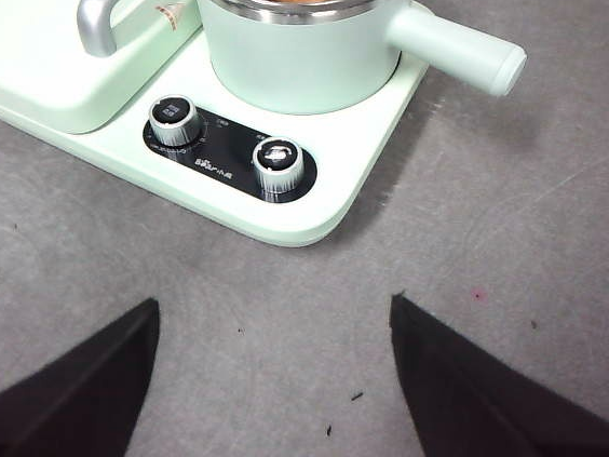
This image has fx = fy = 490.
1. What planar nudge makes the fingers point straight at the lid at column 10, row 49?
left 198 millimeters, up 42 millimeters
2. Forward gap along the tool axis between gripper tips and the lid at column 10, row 49?
281 millimeters
